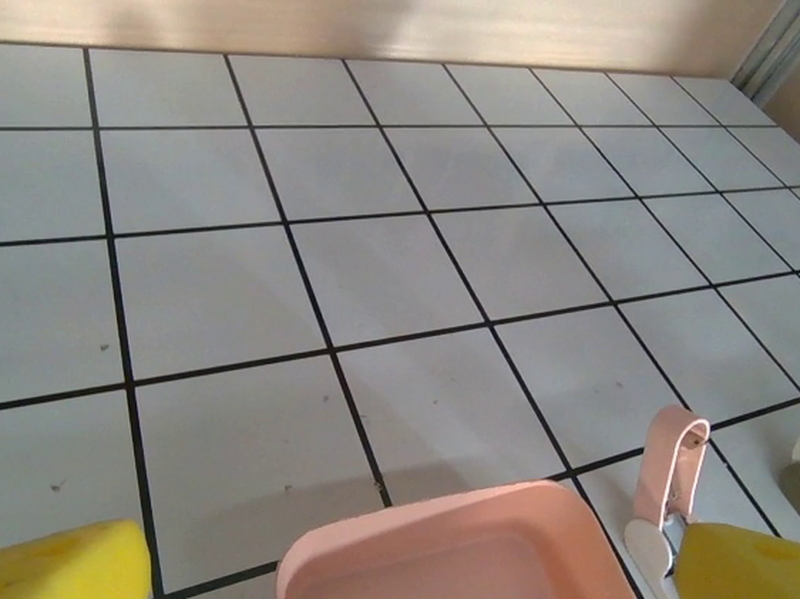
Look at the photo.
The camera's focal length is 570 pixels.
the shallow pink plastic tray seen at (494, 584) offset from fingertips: 38 mm right, 131 mm down, 105 mm forward
